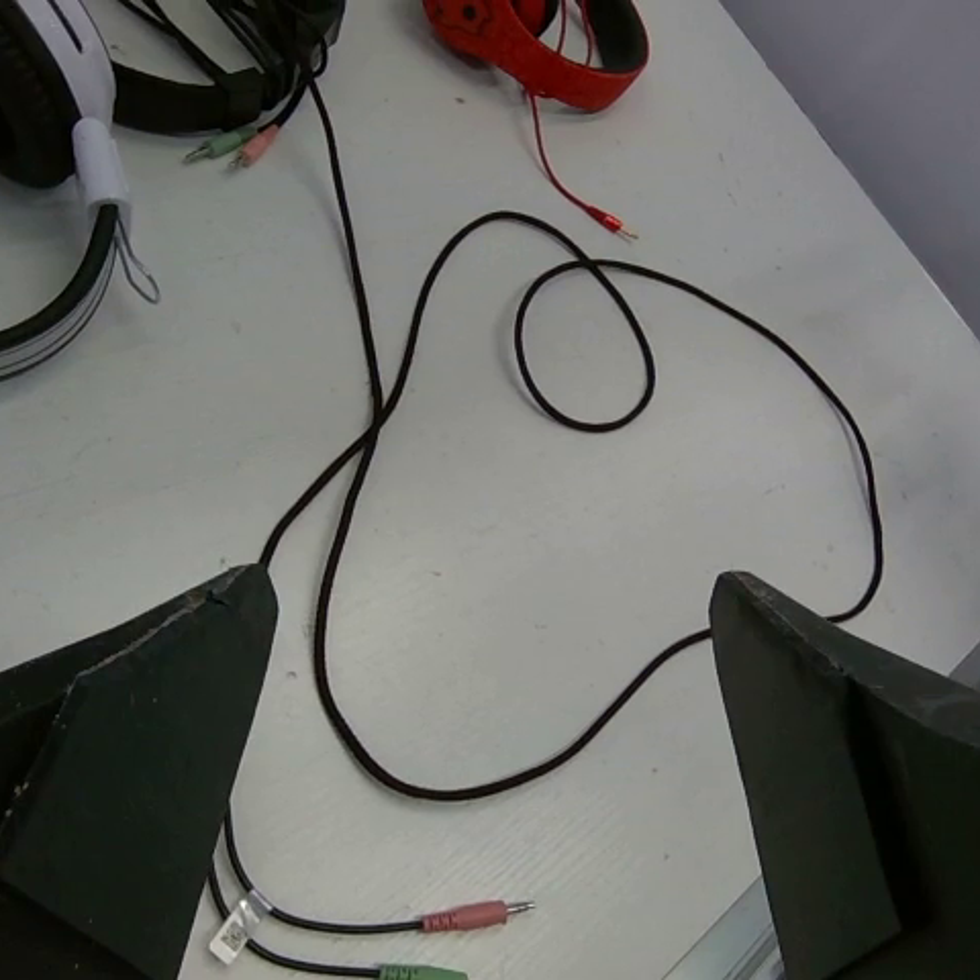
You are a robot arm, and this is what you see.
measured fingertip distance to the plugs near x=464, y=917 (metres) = 0.22
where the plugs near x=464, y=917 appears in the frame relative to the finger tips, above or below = below
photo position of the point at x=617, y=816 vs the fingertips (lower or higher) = lower
